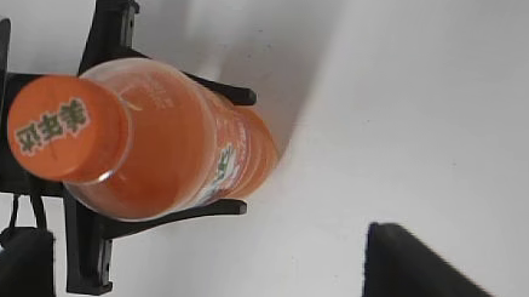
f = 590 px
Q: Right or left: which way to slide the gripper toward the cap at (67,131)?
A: left
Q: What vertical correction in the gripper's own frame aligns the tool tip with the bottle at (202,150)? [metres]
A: 0.021 metres down
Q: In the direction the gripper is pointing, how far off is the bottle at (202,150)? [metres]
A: around 0.103 metres
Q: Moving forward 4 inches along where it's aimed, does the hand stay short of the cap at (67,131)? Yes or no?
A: no
